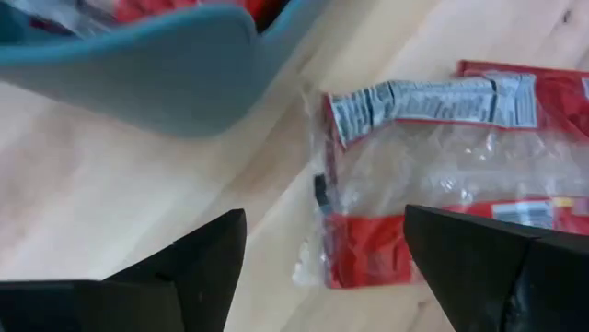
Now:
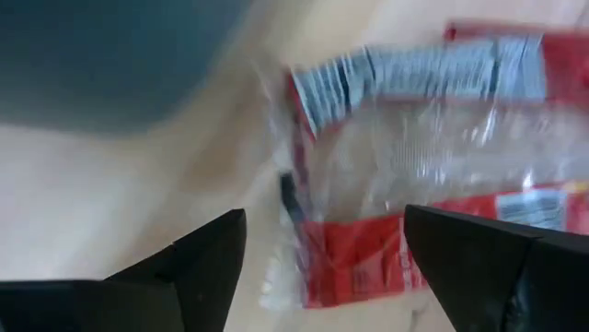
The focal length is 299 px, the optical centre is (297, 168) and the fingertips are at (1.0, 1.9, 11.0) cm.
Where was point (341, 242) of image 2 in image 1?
[361, 233]
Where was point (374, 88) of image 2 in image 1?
[393, 113]
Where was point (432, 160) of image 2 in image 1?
[438, 171]
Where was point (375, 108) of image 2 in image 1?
[393, 128]
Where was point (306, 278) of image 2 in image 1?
[331, 262]
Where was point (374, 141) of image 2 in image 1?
[392, 154]
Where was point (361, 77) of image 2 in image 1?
[383, 103]
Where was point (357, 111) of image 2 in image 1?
[379, 129]
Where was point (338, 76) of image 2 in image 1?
[365, 101]
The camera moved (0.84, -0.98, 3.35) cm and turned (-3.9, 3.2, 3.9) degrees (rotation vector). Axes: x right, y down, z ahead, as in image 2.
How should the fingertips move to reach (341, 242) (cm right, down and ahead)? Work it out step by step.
In image 1: (361, 233)
Lens distortion: small
With the camera's turn undone = (361, 233) rotated by (3.9, -3.2, -3.9) degrees = (347, 208)
Disparity in y = 208 - 242 = -34 px
Pixels from centre = 208 - 168 = 40 px
Depth = (focal length * move down - pixels from centre * move ahead) / disparity = (299 * (-0.98) - 40 * 3.35) / (-34) = (-293.02 - 134) / (-34) = -427.02 / (-34) = 12.6 cm
Right of the camera = (x - centre x) * depth / focal length = (341 - 297) * 12.6 / 299 = 1.9 cm
Down from the camera = (y - centre y) * depth / focal length = (242 - 168) * 12.6 / 299 = 3.1 cm
Offset = (right, down, depth) - fingertips = (1.9, 3.1, 12.6) - (1.0, 1.9, 11.0) = (0.9, 1.2, 1.6) cm
Would closing now pinch that exact spot? maybe
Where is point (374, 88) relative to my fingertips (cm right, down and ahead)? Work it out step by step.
In image 1: (393, 113)
Lens distortion: small
With the camera's turn undone = (393, 113) rotated by (3.9, -3.2, -3.9) degrees = (372, 87)
Disparity in x = 372 - 374 = -2 px, too small to triangulate
Depth by eye ≈ 14.7 cm
Right of the camera = (x - centre x) * depth / focal length = (374 - 297) * 14.7 / 299 = 3.8 cm
Down from the camera = (y - centre y) * depth / focal length = (88 - 168) * 14.7 / 299 = -3.9 cm
Offset = (right, down, depth) - fingertips = (3.8, -3.9, 14.7) - (1.0, 1.9, 11.0) = (2.8, -5.8, 3.7) cm
Would closing now pinch that exact spot? no
